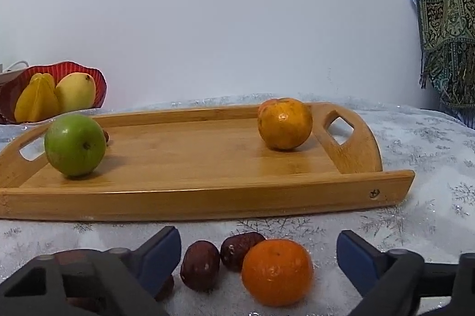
Question: With the camera turned upside down around its lens axis, which side of the tangerine at <278, 266> would the green apple be on, left or right? Return JSON.
Answer: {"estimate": "right"}

Question: If a depth map placed the tangerine at <278, 266> at the distance where the green apple really is, would the mapped distance for the tangerine at <278, 266> be too low or too high? Return JSON.
Answer: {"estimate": "too high"}

Question: If the goal is to get the red bowl at <10, 92> farther from the photo's vertical midline, should I tap its left or right side? Return JSON.
Answer: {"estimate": "right"}

Question: If the arm picks up objects in order from the right of the image to the left, which does it grab first, the tangerine at <278, 266> or the green apple? Return JSON.
Answer: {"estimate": "the tangerine"}

Question: From which side should air be blown at the red bowl at <10, 92> to move it away from the photo's middle, right or left? Return JSON.
Answer: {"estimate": "right"}

Question: Picture a shutter sliding up over the image from the bottom. Which gets covered first: the tangerine at <278, 266> or the green apple? Return JSON.
Answer: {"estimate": "the tangerine"}

